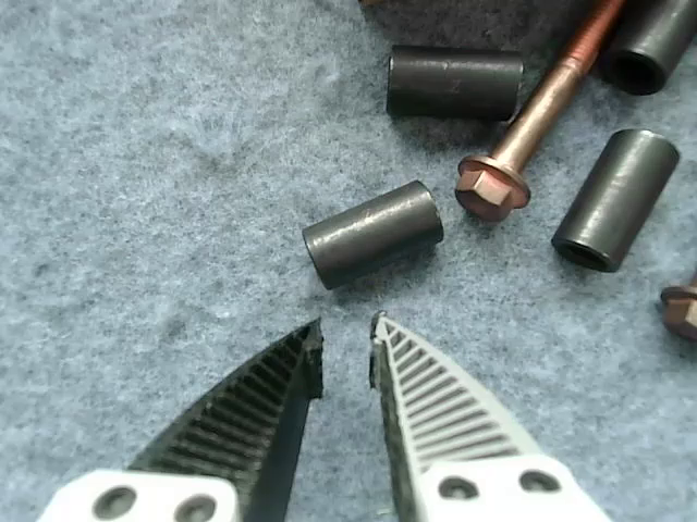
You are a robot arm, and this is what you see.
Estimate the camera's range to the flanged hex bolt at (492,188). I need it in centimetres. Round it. I'd estimate 12 centimetres.
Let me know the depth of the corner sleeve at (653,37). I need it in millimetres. I'd estimate 126 millimetres.
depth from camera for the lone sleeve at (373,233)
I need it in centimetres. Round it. That's 12 centimetres.
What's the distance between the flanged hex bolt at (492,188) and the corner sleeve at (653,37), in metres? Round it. My estimate is 0.06 metres.
